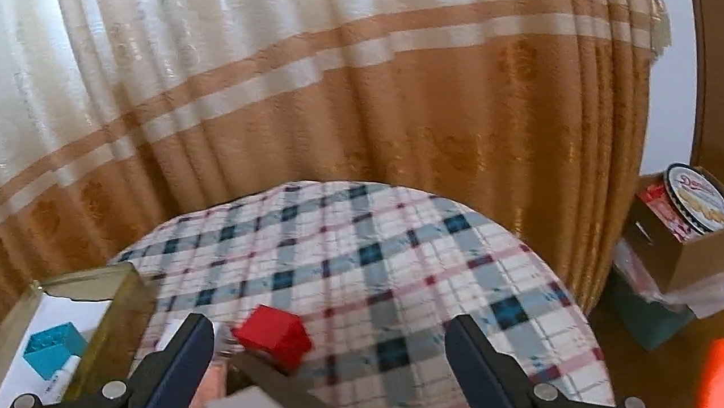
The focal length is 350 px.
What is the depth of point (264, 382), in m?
0.194
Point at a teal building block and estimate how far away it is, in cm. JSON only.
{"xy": [47, 349], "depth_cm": 22.4}
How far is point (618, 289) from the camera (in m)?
0.628
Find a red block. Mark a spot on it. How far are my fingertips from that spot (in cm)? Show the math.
Where the fingertips would meet: pixel (330, 320), depth ≈ 12.9 cm
Red block: pixel (272, 331), depth ≈ 22.3 cm
Forward = object depth − fingertip depth = 22.3 − 12.9 = 9.4 cm
Right of the fingertips ≈ -3.8 cm
Down from the fingertips ≈ 3.4 cm
Total distance = √(forward² + right² + down²) = √(9.4² + (-3.8)² + 3.4²) = 10.7 cm
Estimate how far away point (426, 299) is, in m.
0.241
